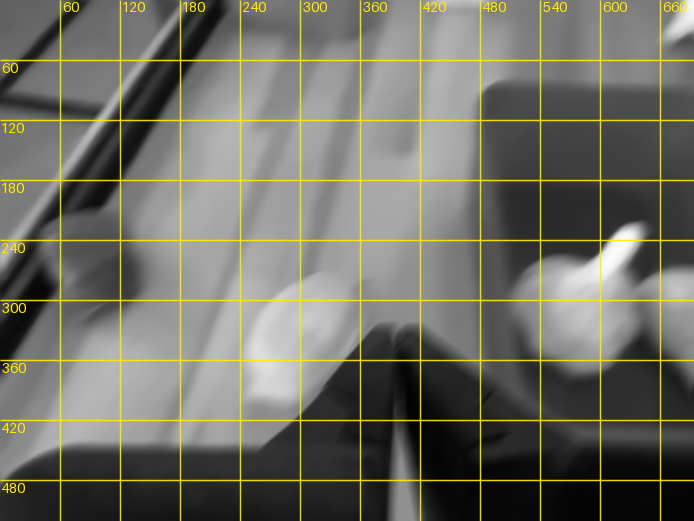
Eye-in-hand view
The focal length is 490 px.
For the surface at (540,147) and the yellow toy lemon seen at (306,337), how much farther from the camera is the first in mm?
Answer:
84
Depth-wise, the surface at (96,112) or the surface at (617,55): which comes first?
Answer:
surface at (617,55)
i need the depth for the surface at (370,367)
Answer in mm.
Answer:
82
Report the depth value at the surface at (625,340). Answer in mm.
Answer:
219
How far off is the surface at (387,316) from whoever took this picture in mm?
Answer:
257
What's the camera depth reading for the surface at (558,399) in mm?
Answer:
228
